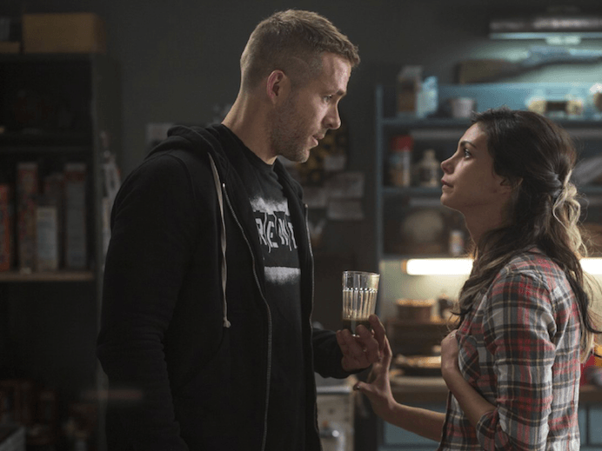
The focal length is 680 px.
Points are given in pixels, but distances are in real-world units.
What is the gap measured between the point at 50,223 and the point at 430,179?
6.71 feet

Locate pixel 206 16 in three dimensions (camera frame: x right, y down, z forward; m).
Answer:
(-0.56, -1.25, 4.05)

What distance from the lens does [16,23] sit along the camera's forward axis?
381 cm

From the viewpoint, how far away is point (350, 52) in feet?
5.89

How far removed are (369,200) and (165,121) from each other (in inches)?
51.7

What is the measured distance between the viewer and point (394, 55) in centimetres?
402

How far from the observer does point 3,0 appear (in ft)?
13.2

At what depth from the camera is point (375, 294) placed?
1.69m

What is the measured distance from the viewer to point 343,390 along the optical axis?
3.28m

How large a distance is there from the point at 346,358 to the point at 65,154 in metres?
2.74

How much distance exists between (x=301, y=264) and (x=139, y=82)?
2.65 m

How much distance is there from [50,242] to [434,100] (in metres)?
2.20

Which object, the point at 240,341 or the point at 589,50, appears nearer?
the point at 240,341

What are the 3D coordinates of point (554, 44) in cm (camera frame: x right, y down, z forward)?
(151, -108, 402)

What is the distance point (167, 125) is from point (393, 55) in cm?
142

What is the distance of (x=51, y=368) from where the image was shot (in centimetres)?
401

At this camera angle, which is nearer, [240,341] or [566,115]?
[240,341]

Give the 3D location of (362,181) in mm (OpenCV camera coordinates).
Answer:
(365, -264, 4029)

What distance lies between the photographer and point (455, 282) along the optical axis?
158 inches

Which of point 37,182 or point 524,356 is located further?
point 37,182

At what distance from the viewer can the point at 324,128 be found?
71.0 inches

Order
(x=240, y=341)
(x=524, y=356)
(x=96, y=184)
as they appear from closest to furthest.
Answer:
(x=524, y=356)
(x=240, y=341)
(x=96, y=184)

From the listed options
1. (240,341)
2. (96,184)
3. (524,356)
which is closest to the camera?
(524,356)
